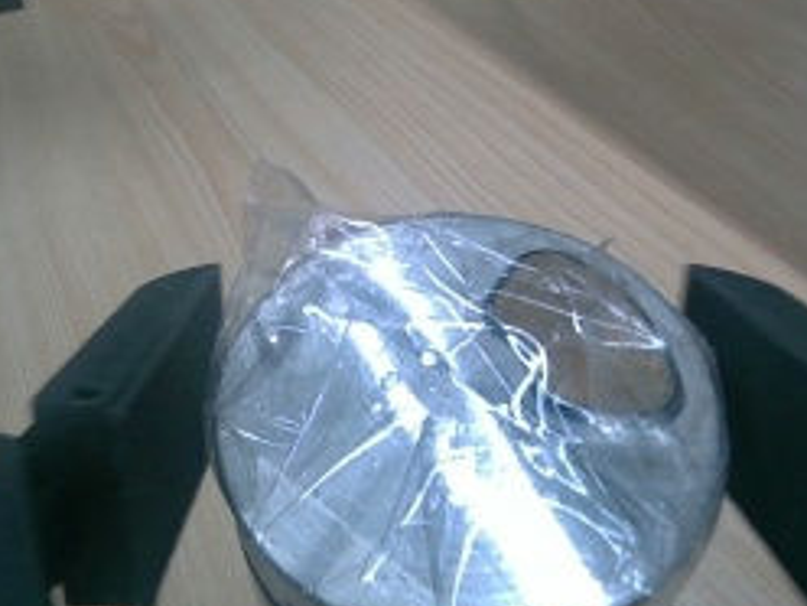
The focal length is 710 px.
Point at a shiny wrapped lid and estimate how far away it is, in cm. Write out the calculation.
Location: (466, 412)
Edge pixels: (214, 392), (723, 490)
Span in the image = sqrt((723 - 214)^2 + (490 - 392)^2) = 518 px
Physical span ≈ 5.7 cm
Depth = focal length * physical span / span in the image = 710 * 5.7 / 518 = 7.8 cm
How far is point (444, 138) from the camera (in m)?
0.352
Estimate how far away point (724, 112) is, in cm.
35.2
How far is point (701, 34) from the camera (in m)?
0.406
